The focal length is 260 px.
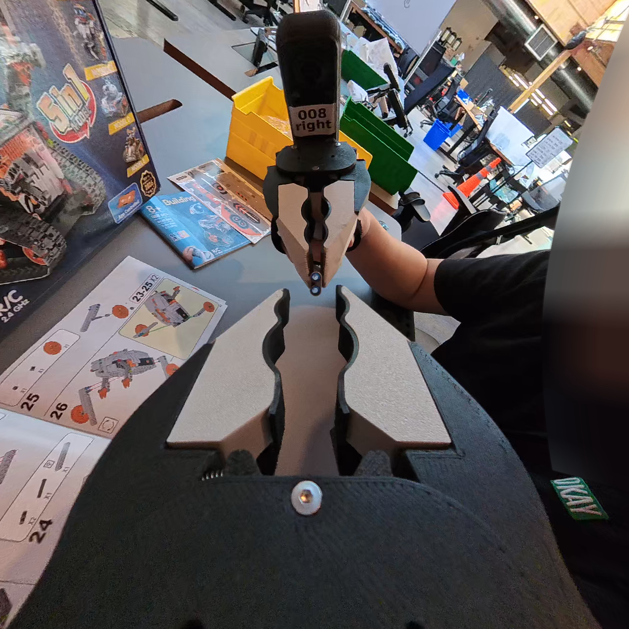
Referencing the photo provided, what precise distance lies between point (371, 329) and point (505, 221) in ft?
18.061

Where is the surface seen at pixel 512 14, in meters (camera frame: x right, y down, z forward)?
(3.356, -5.097, 4.480)

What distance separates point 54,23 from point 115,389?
29.8 cm

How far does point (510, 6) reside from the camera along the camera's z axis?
445.4cm

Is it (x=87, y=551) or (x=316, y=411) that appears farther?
(x=316, y=411)

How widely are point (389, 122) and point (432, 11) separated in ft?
9.957

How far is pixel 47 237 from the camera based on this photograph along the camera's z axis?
231 millimetres

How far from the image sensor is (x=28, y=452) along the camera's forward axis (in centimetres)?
19.0

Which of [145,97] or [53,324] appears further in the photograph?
[145,97]

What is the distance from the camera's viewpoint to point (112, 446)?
0.207 ft

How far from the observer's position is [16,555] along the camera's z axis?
0.168 meters

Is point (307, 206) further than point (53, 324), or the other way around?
point (53, 324)

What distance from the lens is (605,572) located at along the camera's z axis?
0.207 meters

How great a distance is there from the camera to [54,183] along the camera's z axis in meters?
0.227

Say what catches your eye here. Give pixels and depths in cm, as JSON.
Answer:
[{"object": "grey table", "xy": [190, 136], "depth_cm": 49.3}, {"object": "green bin", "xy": [377, 146], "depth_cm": 77.5}, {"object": "kit box", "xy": [51, 136], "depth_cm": 21.8}, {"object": "sticker sheet", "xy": [221, 194], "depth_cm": 45.5}, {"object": "blue booklet", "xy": [194, 228], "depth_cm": 38.5}]

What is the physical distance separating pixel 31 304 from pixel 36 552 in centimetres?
18.6

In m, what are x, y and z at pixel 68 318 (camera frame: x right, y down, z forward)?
(-0.238, 0.004, 0.255)

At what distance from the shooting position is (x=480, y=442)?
6.3 centimetres
